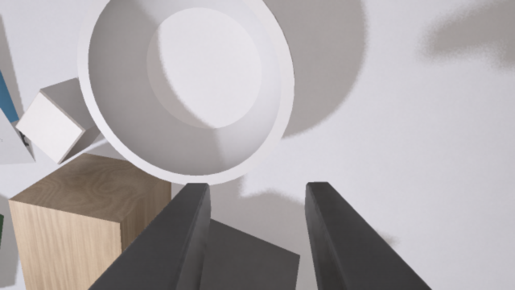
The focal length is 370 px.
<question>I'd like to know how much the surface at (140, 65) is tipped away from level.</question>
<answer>Approx. 47 deg</answer>
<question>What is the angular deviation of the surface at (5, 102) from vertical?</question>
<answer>Approx. 0 deg</answer>
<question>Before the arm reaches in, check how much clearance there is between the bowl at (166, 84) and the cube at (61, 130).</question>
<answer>Approx. 11 millimeters</answer>
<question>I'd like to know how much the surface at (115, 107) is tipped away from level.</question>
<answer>Approx. 73 deg</answer>
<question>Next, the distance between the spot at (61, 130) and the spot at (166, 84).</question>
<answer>Approx. 50 millimeters</answer>
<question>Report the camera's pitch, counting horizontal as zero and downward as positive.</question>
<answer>Approx. 65 deg</answer>
